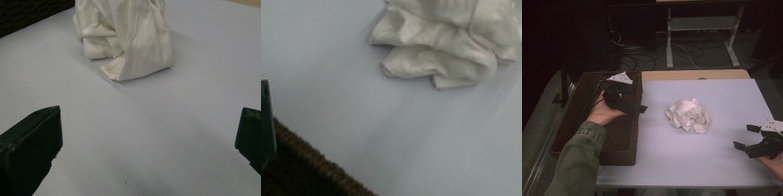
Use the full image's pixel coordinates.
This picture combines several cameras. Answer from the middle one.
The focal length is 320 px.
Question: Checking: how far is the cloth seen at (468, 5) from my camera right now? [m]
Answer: 0.241 meters

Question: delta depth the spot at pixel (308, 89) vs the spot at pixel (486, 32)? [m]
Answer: 0.063 meters

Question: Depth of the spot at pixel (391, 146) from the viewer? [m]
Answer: 0.288 meters

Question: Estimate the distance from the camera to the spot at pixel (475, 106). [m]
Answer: 0.307 meters

